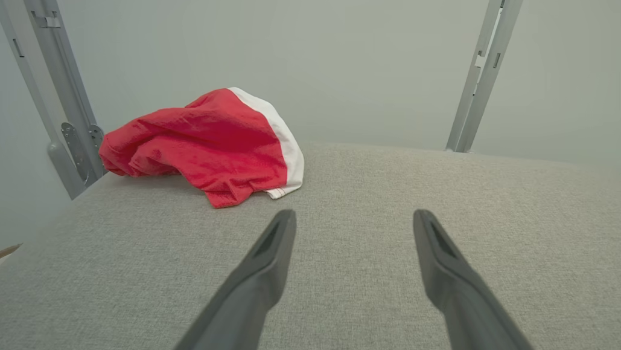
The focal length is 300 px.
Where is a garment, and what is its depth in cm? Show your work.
Position in the image: (220, 140)
Endpoints: (184, 107), (219, 206)
Span in the image = √((219 − 184)² + (206 − 107)²) = 105 px
Real span ≈ 11.5 cm
Depth = focal length × real span ÷ span in the image = 300 × 11.5 ÷ 105 = 32.9 cm
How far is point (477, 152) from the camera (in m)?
0.866
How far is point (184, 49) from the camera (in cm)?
68.0
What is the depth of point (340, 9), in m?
0.651
